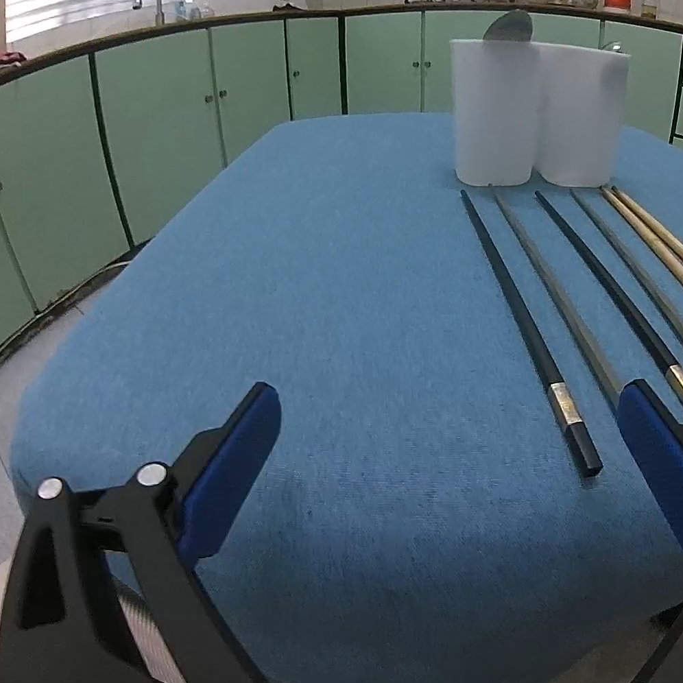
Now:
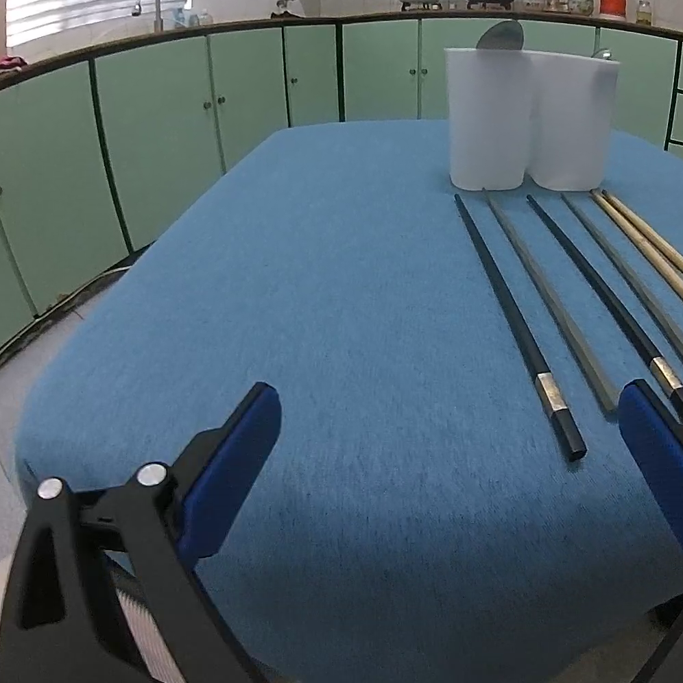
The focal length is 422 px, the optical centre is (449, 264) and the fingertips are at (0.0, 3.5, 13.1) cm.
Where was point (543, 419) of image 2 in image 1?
[556, 431]
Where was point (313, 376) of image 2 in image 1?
[313, 377]
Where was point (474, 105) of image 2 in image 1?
[481, 100]
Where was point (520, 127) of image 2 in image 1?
[527, 122]
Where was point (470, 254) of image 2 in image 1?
[477, 252]
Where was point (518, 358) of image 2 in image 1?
[528, 365]
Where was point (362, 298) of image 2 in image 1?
[365, 300]
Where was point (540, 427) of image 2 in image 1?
[552, 440]
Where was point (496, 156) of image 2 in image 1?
[503, 151]
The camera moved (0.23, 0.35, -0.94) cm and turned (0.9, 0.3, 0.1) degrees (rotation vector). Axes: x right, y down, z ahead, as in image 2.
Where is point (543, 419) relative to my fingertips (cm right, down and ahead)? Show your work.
Same point in image 1: (556, 431)
Lens distortion: too large to triangulate
Estimated depth ≈ 15.1 cm
Right of the camera ≈ 3.6 cm
Down from the camera ≈ 5.9 cm
Offset = (right, down, depth) - fingertips = (3.6, 5.9, 15.1) - (0.0, 3.5, 13.1) = (3.6, 2.4, 2.0) cm
Would the fingertips close on that exact spot? no
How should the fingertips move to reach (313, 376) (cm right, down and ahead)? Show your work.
Same point in image 1: (313, 377)
Lens distortion: small
With the camera's turn undone = (313, 377) rotated by (-0.9, -0.3, -0.1) degrees = (310, 385)
Disparity in y = 385 - 376 = 9 px, too small to triangulate
Estimated depth ≈ 16.8 cm
Right of the camera ≈ -5.8 cm
Down from the camera ≈ 4.8 cm
Offset = (right, down, depth) - fingertips = (-5.8, 4.8, 16.8) - (0.0, 3.5, 13.1) = (-5.8, 1.3, 3.7) cm
Would the fingertips close on that exact spot? no
